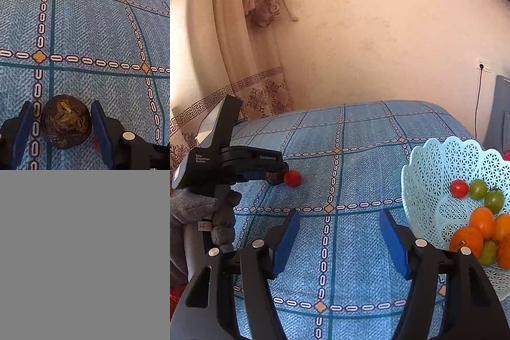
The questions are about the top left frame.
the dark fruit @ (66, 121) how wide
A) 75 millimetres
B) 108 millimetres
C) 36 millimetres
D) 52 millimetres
C

